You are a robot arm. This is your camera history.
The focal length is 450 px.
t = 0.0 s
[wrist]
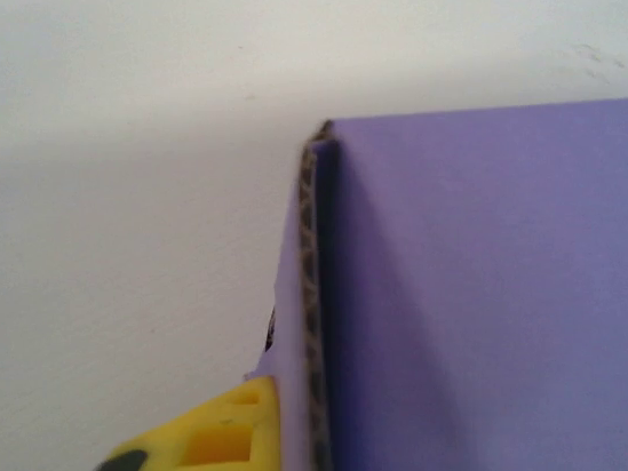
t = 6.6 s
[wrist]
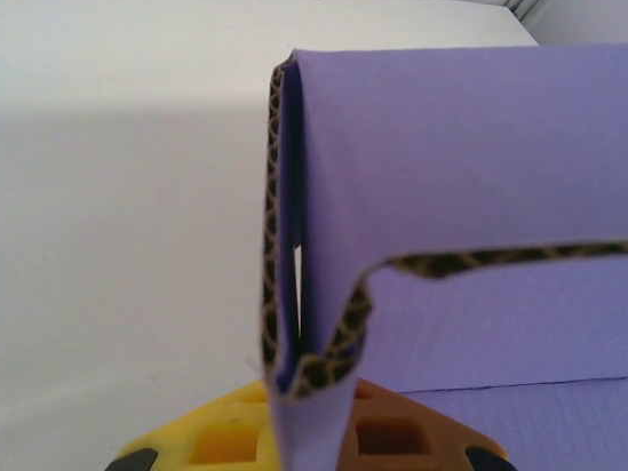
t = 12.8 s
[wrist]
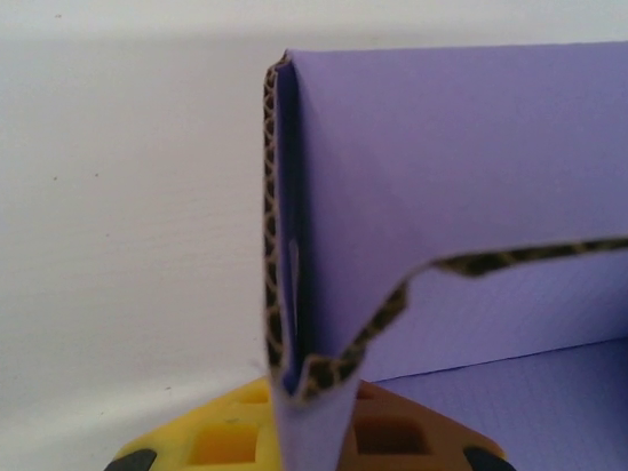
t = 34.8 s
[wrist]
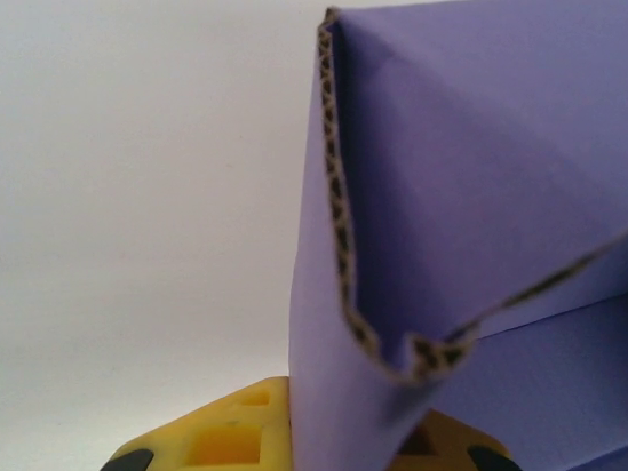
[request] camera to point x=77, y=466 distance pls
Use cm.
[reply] 21.5
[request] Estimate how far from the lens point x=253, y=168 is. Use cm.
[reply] 30.4
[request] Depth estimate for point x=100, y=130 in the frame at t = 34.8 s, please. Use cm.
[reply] 27.9
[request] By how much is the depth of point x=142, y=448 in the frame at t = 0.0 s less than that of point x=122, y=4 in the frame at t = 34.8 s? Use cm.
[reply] 25.4
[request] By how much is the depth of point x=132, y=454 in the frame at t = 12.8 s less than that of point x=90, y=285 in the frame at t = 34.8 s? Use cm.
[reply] 18.5
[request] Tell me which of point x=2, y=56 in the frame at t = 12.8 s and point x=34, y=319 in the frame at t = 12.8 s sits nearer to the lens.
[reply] point x=34, y=319 in the frame at t = 12.8 s
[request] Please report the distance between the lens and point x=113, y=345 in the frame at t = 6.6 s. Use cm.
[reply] 22.1
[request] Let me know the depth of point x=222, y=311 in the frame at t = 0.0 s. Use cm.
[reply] 13.1
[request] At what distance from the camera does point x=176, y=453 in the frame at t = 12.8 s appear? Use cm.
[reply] 6.2
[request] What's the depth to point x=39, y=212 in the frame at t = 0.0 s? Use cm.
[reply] 12.8
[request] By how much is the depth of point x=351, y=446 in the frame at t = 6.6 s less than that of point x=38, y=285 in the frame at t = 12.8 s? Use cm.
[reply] 10.1
